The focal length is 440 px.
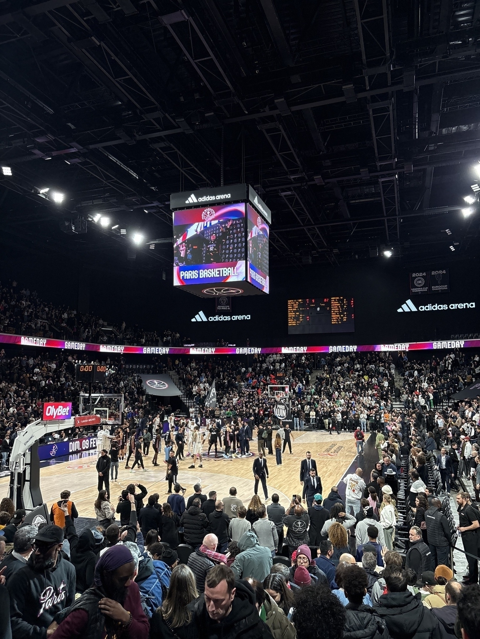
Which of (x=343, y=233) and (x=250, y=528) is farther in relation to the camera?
(x=343, y=233)

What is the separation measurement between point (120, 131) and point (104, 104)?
1410 millimetres

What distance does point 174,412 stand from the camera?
31766 millimetres

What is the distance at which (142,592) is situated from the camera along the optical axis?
361 centimetres

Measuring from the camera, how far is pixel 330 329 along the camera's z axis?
1362 inches

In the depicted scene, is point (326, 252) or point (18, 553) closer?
point (18, 553)

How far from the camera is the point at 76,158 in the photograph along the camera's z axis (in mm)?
15516

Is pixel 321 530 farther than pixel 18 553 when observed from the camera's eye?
Yes

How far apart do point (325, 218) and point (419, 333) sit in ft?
47.0

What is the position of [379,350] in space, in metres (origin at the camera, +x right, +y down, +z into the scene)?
(10.50, 2.31, 33.25)

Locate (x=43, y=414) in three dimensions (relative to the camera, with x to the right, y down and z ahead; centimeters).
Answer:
(-522, 253, 1179)

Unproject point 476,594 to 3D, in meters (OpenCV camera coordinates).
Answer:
(1.16, 1.35, 2.17)

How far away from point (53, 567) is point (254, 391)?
2946 centimetres

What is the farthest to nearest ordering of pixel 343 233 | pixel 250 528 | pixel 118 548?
pixel 343 233 → pixel 250 528 → pixel 118 548

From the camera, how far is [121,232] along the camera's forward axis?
2203cm

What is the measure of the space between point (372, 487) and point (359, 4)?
33.7 ft

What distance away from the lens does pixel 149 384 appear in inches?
1264

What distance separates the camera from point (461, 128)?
53.7ft

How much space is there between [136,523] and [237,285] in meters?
7.40

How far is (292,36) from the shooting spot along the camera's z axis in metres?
11.3

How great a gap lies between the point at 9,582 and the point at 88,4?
1013cm

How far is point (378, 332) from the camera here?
34.3 m

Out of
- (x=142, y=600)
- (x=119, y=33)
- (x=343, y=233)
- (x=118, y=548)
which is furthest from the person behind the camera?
(x=343, y=233)
